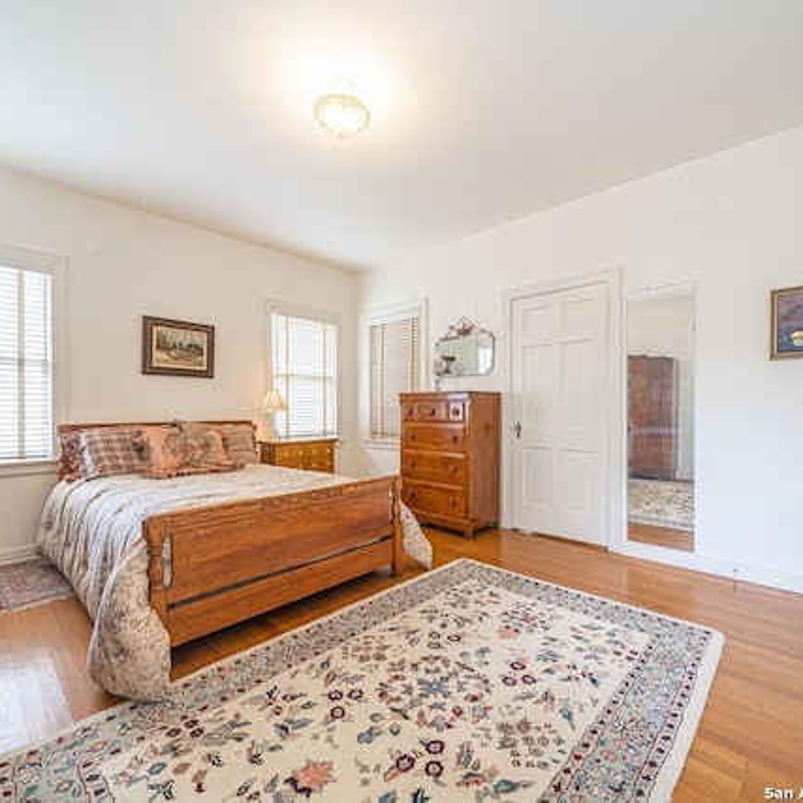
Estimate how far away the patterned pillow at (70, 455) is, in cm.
334.6
